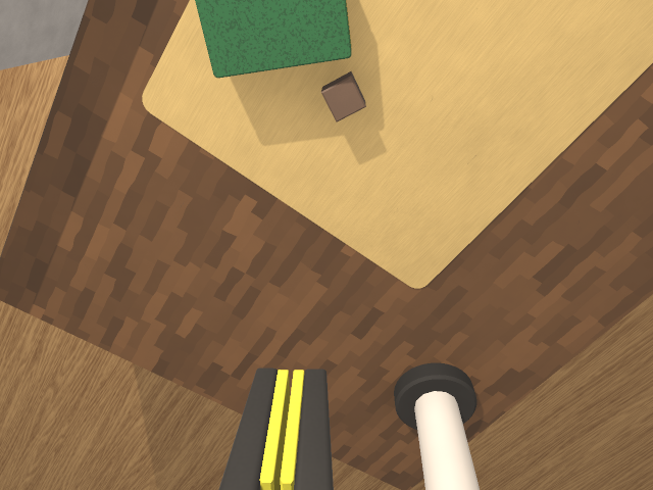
### When you look at this picture and think about how far things are from the camera, which would you say is nearer, the spot at pixel <337, 246> or the cube at <343, 96>?
1) the cube at <343, 96>
2) the spot at pixel <337, 246>
1

### What's the distance to the sponge at <272, 34> from the camera position?
1) 12.8 inches
2) 18.8 inches
3) 8.6 inches
4) 27.8 inches
1

### Need the farther of the spot at pixel <518, 480> and the spot at pixel <34, 302> from the camera.
1) the spot at pixel <518, 480>
2) the spot at pixel <34, 302>
1

### does the camera sit more than 160 inches from the spot at pixel <335, 482>
1) Yes
2) No
2

### What's the z-distance of the spot at pixel <108, 66> from the camera?
1) 22.5 inches
2) 14.8 inches
2

### Camera-to-spot at pixel <13, 114> range?
1) 207.7 inches
2) 98.7 inches
3) 46.9 inches
4) 436.9 inches
3

### How far into the scene is the spot at pixel <413, 370>, counting from the camera?
1) 20.2 inches
2) 40.4 inches
1

